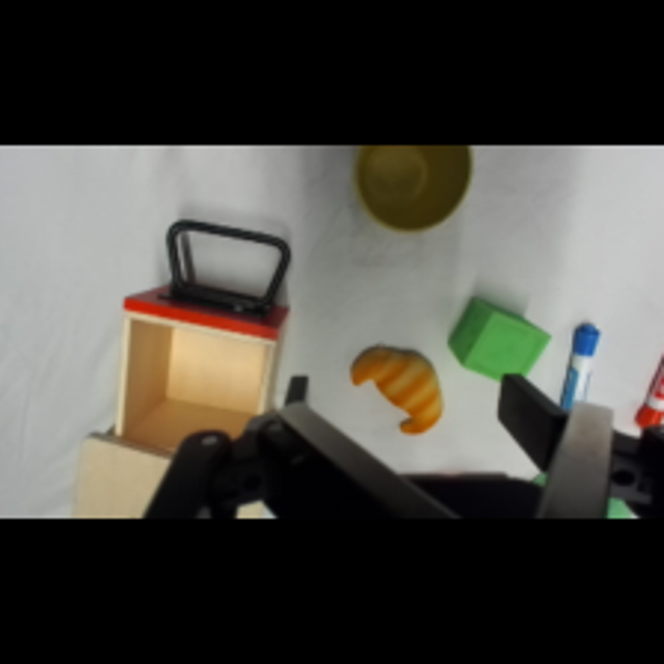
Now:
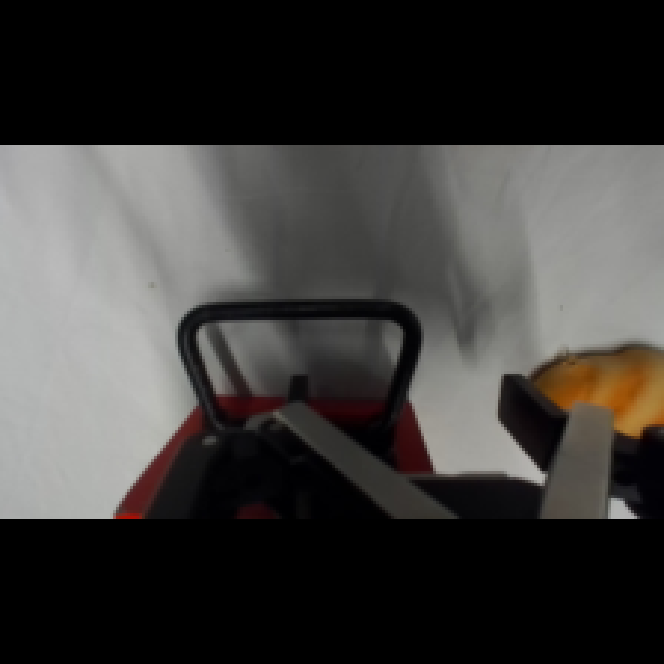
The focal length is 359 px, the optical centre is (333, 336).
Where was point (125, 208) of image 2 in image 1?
[182, 209]
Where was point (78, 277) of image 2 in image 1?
[142, 232]
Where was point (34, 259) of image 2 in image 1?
[122, 215]
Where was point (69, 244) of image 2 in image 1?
[145, 215]
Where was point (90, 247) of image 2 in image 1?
[155, 220]
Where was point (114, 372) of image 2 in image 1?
[138, 287]
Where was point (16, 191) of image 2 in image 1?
[130, 182]
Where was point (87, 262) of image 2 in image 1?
[150, 226]
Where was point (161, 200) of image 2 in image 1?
[201, 212]
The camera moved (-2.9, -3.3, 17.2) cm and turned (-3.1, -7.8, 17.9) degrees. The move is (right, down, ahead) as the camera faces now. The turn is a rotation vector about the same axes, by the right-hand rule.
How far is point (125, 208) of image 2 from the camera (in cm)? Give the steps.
Same point in image 1: (182, 209)
Lens distortion: small
With the camera's turn undone = (182, 209) rotated by (3.1, 7.8, -17.9) degrees = (201, 238)
Parallax in x = 201 - 125 = 76 px
Pixels from centre = 201 - 333 = -132 px
Depth = (focal length × move right - pixels from centre × move ahead) / parallax = (359 × (-2.9) - (-132) × 17.2) / 76 = (-1041.1 - (-2270.4)) / 76 = 1229.3 / 76 = 16.2 cm
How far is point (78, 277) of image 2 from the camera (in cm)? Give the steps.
Same point in image 1: (142, 232)
Lens distortion: small
With the camera's turn undone = (142, 232) rotated by (3.1, 7.8, -17.9) degrees = (174, 272)
Parallax in x = 174 - 78 = 96 px
Pixels from centre = 174 - 333 = -159 px
Depth = (focal length × move right - pixels from centre × move ahead) / parallax = (359 × (-2.9) - (-159) × 17.2) / 96 = (-1041.1 - (-2734.8)) / 96 = 1693.7 / 96 = 17.6 cm
